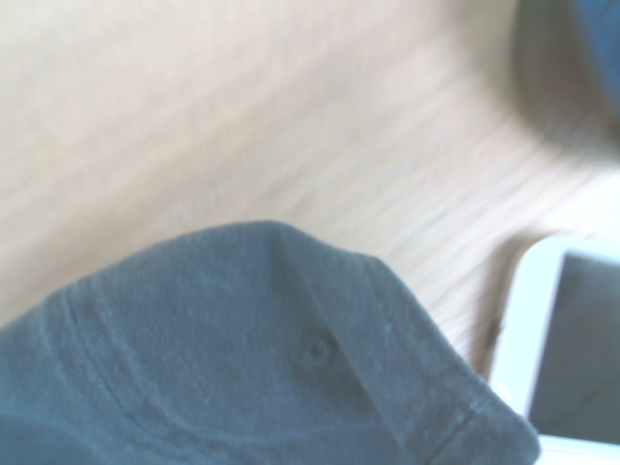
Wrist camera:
<question>The cap near (x=243, y=359) and the phone near (x=572, y=339): distance?
1. 18 in 2. 4 in 3. 7 in 4. 11 in</question>
<answer>2. 4 in</answer>
<question>Next: the surface at (x=192, y=434) or the surface at (x=456, y=282), which is closer to the camera?
1. the surface at (x=456, y=282) 2. the surface at (x=192, y=434)</question>
<answer>2. the surface at (x=192, y=434)</answer>
<question>How much farther from the viewer is the phone near (x=572, y=339) than the surface at (x=265, y=419)?
1. 2 in 2. 1 in 3. 3 in 4. 5 in</question>
<answer>2. 1 in</answer>
